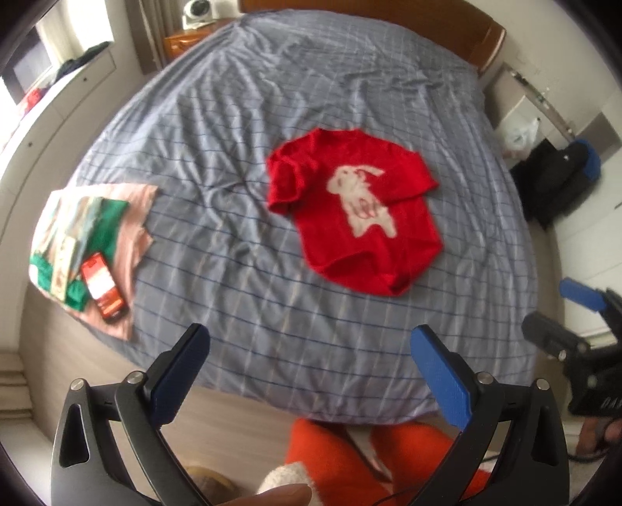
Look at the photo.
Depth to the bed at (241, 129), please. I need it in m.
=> Around 0.549 meters.
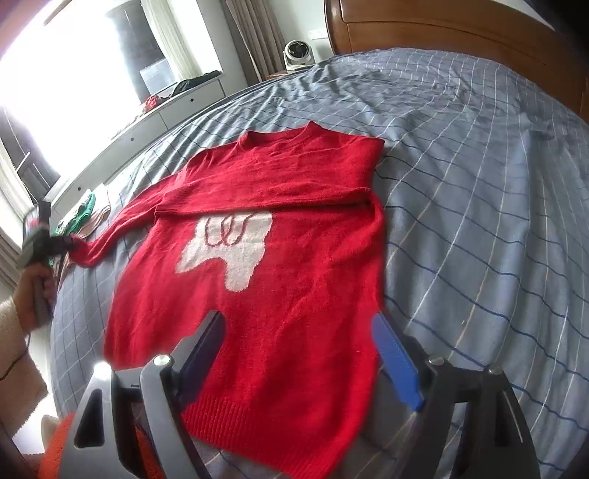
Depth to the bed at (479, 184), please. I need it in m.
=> Around 0.231 meters.
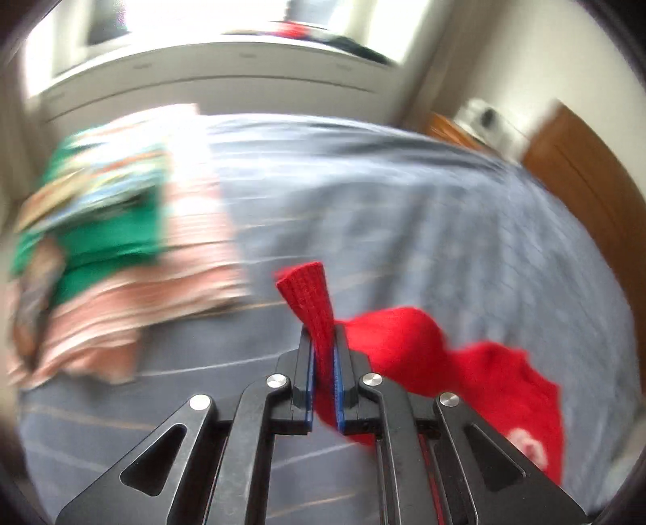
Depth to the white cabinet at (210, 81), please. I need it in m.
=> Around 1.000 meters.
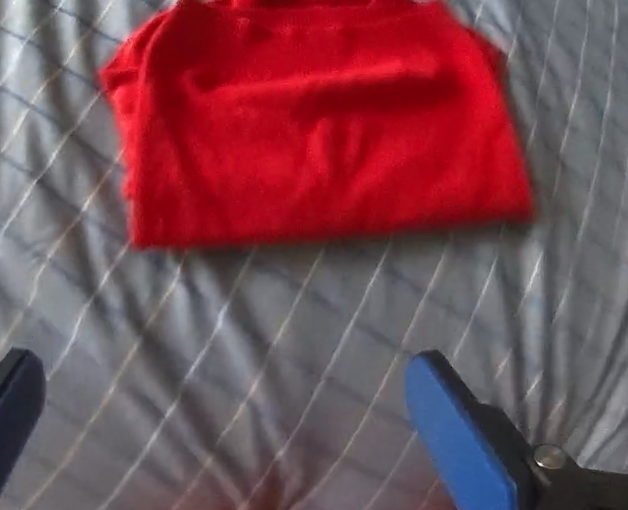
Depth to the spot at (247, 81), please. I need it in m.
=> Around 0.387 meters.
